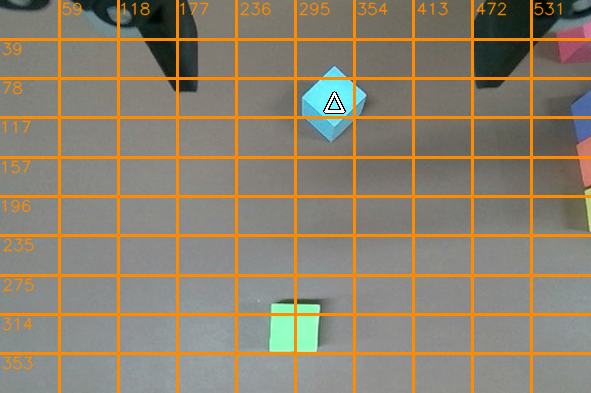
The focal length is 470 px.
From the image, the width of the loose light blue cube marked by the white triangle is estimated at 7.5 cm.
